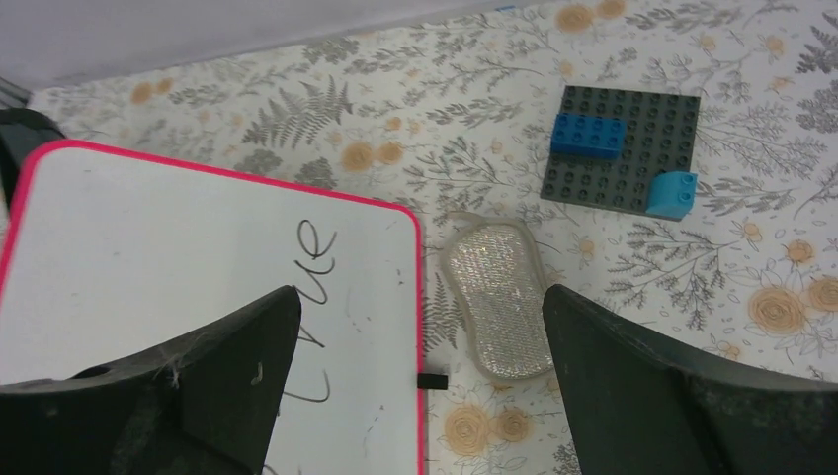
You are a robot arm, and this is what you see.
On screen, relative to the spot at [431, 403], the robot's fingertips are higher.
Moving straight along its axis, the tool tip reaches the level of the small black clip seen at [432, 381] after 6.8 centimetres.
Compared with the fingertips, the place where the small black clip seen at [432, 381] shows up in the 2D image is lower.
